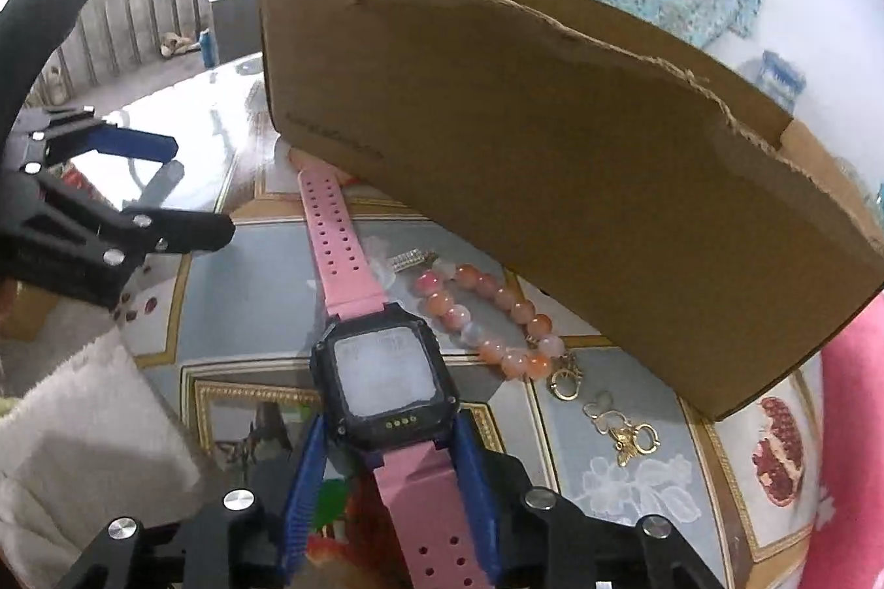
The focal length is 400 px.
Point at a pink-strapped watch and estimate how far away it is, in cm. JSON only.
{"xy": [385, 384], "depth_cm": 12.6}
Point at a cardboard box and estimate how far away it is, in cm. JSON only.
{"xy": [592, 151], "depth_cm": 10.3}
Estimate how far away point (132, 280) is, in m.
0.163
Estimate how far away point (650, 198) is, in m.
0.099
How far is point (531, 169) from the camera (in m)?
0.124
